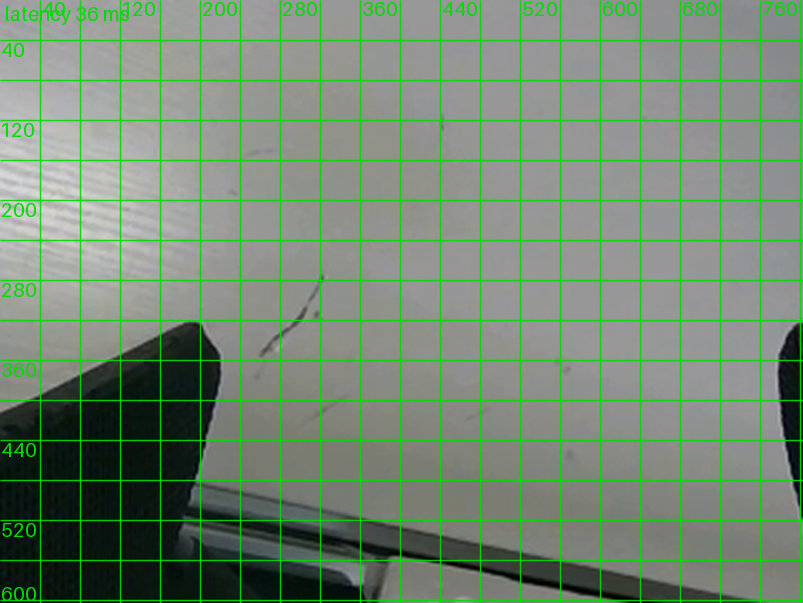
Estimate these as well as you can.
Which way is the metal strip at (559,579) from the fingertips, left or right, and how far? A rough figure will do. right 18 millimeters
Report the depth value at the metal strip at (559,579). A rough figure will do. around 427 millimeters
